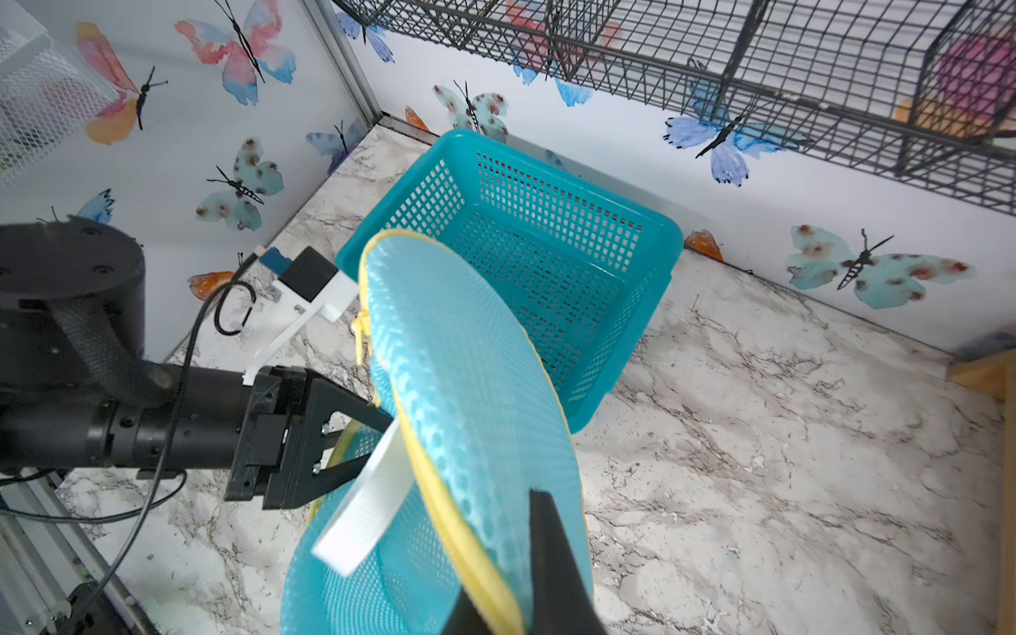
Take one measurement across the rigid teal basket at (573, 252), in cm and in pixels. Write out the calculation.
True size ~ 35.2 cm
Edges: (404, 174), (639, 338)
Size in the image = sqrt((639 - 404)**2 + (338 - 174)**2) = 287 px
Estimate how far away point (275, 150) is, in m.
0.608
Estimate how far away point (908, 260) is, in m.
0.370
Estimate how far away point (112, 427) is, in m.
0.175
